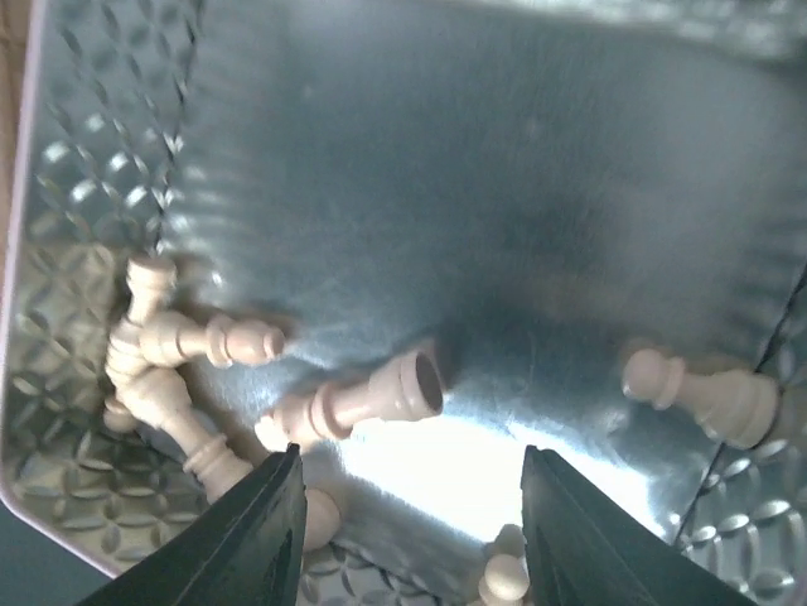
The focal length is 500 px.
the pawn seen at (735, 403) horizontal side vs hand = right
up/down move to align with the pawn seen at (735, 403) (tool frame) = 9 millimeters up
